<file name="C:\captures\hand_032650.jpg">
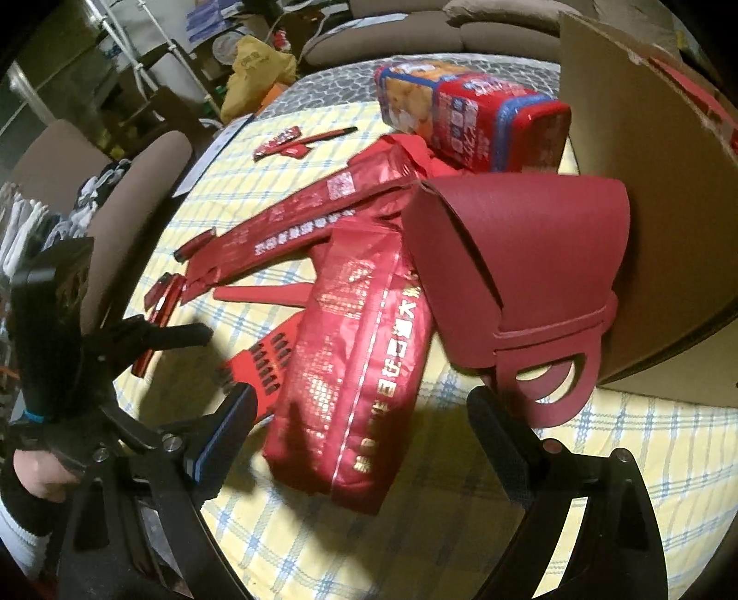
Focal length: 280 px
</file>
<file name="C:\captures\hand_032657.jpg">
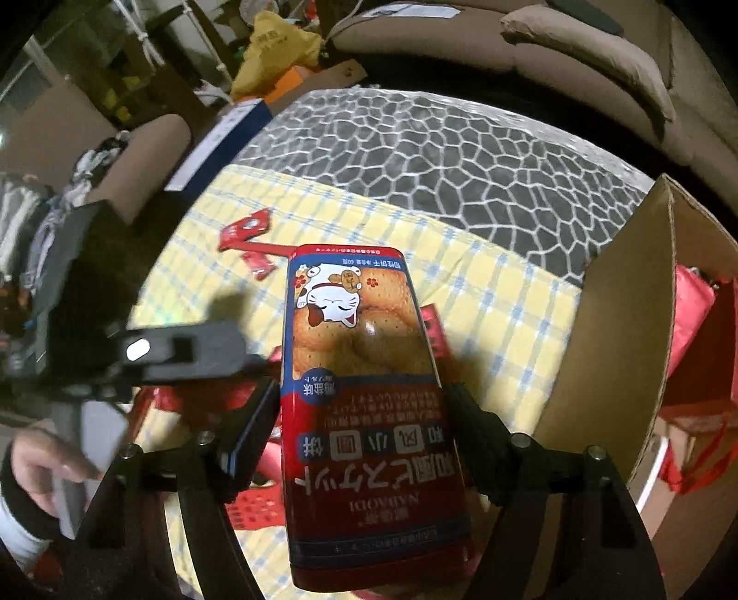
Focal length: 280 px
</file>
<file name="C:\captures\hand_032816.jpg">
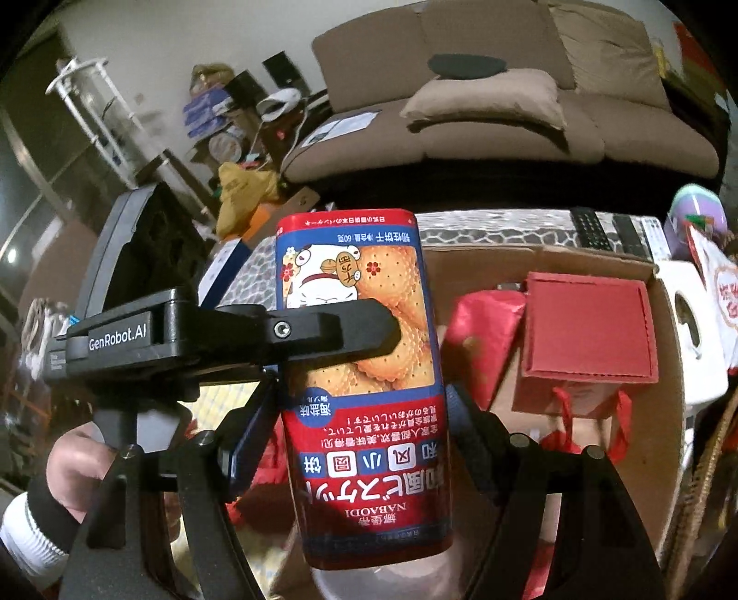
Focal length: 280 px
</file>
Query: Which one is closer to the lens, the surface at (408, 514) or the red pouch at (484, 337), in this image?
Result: the surface at (408, 514)
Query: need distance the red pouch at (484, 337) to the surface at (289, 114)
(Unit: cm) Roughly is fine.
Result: 127cm
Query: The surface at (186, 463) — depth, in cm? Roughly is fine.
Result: 6cm
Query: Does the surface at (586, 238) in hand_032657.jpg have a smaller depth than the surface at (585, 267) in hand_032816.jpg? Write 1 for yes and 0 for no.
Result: 0
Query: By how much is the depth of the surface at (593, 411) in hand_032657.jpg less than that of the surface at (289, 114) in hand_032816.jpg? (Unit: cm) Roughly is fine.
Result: 94cm
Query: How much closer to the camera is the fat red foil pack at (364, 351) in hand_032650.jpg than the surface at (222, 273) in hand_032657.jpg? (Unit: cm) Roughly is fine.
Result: 15cm
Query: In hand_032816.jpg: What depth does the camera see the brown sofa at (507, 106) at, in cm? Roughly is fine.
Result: 57cm
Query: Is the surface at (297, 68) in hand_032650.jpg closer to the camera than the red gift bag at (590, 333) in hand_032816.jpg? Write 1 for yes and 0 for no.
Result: 0
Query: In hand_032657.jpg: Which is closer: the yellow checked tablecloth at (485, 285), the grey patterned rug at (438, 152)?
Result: the yellow checked tablecloth
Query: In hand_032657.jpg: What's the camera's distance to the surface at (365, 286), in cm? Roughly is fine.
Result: 13cm
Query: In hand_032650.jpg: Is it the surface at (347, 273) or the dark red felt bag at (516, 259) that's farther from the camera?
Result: the surface at (347, 273)
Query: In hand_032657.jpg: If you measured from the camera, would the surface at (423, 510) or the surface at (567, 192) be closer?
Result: the surface at (423, 510)
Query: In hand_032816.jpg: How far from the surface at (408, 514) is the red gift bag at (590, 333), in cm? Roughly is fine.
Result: 19cm
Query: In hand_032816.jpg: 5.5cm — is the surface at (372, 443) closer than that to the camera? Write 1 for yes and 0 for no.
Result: 0
